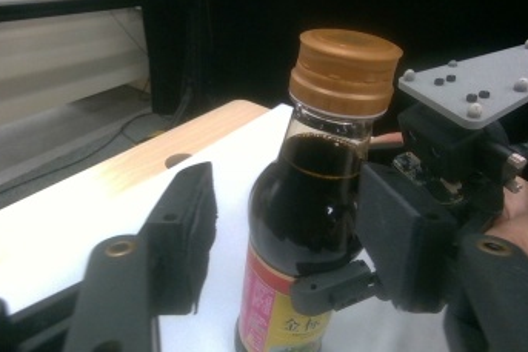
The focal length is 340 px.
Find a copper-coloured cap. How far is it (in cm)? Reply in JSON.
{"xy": [344, 71], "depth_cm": 12.1}
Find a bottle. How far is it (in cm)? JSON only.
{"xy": [305, 243], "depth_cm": 15.5}
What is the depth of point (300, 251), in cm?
15.6
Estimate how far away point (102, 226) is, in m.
0.36
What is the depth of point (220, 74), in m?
1.45
